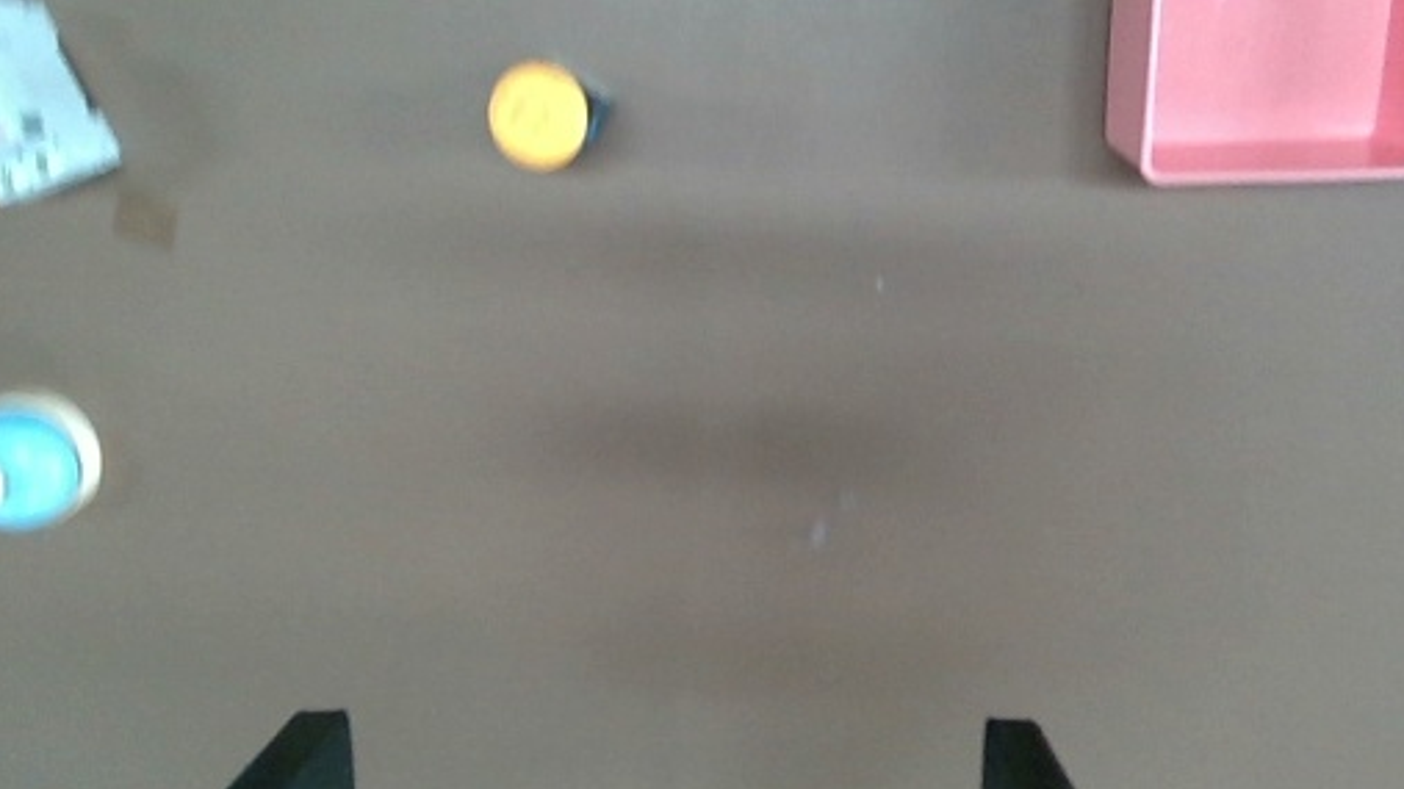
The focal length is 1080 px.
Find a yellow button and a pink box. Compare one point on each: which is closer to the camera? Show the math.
Yellow button: pixel (535, 101), depth ≈ 41.9 cm
Pink box: pixel (1300, 34), depth ≈ 49.1 cm
Comparison: 41.9 < 49.1
Closer: yellow button
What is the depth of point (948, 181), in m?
0.51
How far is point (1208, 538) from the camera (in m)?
0.56
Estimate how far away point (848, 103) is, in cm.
49.9
